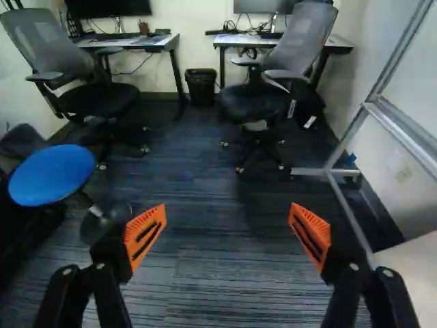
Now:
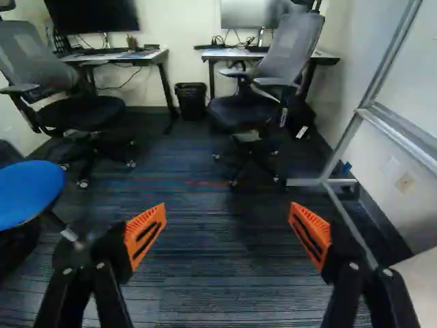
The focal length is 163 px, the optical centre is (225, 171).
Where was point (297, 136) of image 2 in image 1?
[305, 126]
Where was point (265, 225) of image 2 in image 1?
[269, 210]
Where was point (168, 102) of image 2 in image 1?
[179, 89]
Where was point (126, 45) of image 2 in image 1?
[138, 30]
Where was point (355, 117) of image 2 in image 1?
[361, 111]
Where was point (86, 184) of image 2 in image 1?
[105, 167]
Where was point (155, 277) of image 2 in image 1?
[170, 249]
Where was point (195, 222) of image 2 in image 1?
[204, 204]
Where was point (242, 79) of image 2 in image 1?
[253, 68]
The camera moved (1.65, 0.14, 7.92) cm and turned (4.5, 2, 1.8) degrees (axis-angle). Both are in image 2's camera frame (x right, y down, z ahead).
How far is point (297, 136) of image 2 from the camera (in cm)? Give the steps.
In image 1: (305, 126)
Lens distortion: small
Corrected for the turn = (305, 126) rotated by (-4.5, -2, -1.8) degrees = (295, 138)
Parallax in x = 295 - 297 = -2 px, too small to triangulate
Depth ≈ 176.7 cm
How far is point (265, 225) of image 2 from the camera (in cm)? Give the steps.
In image 1: (269, 210)
Lens distortion: small
Corrected for the turn = (269, 210) rotated by (-4.5, -2, -1.8) degrees = (265, 222)
Parallax in y = 222 - 225 = -3 px, too small to triangulate
Depth ≈ 106.6 cm
